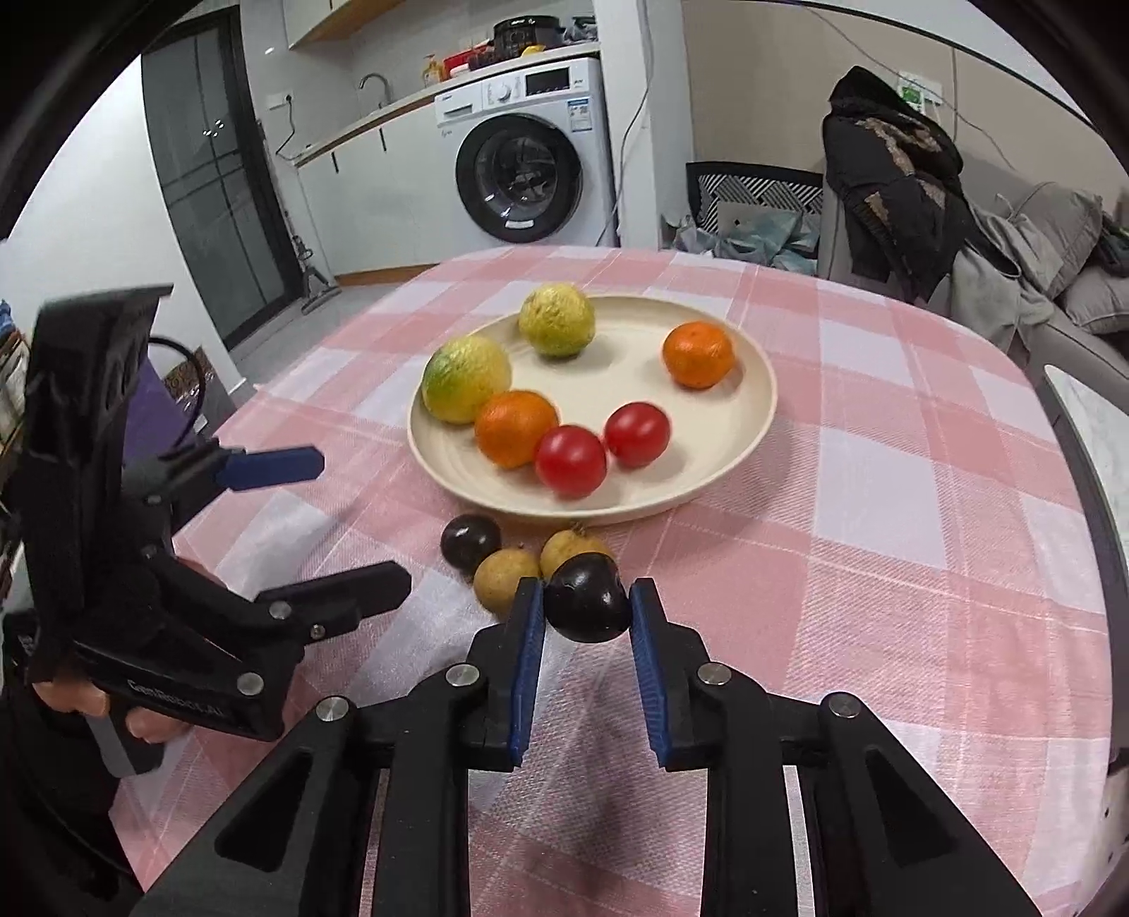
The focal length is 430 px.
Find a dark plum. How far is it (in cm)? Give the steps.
Location: (471, 542)
Edge pixels: (448, 564), (490, 518)
Apparent size = √((490 − 448)² + (564 − 518)²) = 62 px
Actual size ≈ 2.6 cm
Distance = focal length × actual size ÷ apparent size = 430 × 2.6 ÷ 62 = 18.0 cm
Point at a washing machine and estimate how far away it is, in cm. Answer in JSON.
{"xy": [537, 177], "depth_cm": 125.6}
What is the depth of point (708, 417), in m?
0.222
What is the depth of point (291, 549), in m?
0.197
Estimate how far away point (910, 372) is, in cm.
24.2
